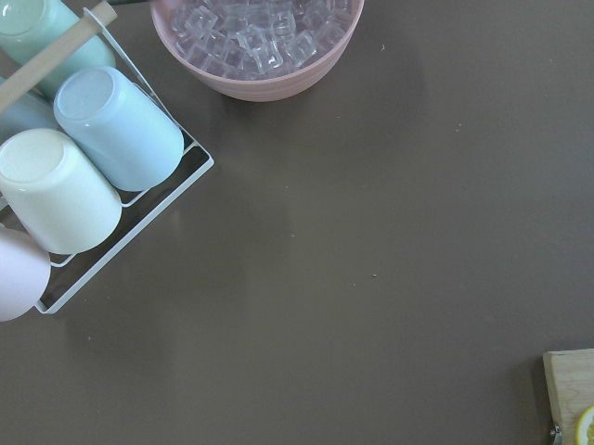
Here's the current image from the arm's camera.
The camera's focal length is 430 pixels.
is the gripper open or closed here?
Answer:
can't tell, gripper isn't clearly visible
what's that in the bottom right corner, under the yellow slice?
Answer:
a wooden board
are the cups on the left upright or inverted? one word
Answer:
inverted
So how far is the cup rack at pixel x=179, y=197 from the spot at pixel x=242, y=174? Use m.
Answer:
0.070 m.
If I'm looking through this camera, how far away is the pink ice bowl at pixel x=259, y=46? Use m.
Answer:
0.412 m.
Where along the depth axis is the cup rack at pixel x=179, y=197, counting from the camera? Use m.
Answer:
0.450 m.
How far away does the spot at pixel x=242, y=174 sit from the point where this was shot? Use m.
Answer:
0.453 m.
